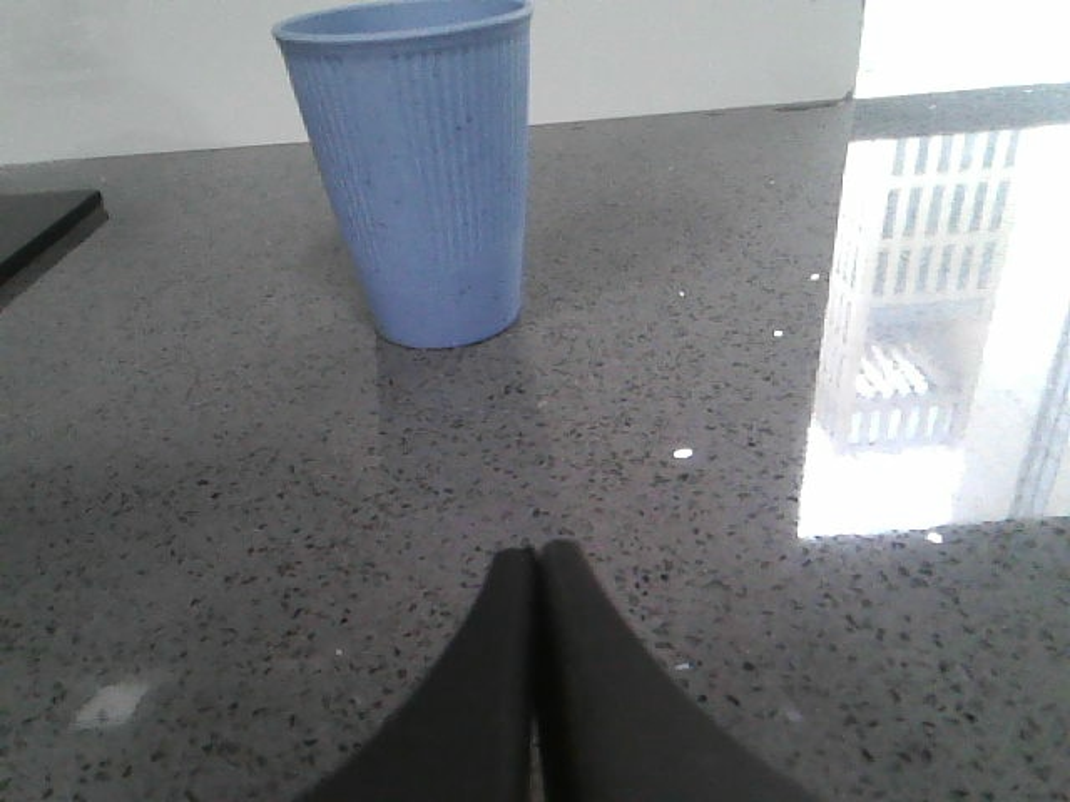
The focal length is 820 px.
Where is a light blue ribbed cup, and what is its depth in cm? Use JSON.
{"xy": [410, 87], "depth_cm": 24.0}
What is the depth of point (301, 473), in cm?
23.6
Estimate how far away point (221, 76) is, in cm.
53.4
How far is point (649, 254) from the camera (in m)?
0.357
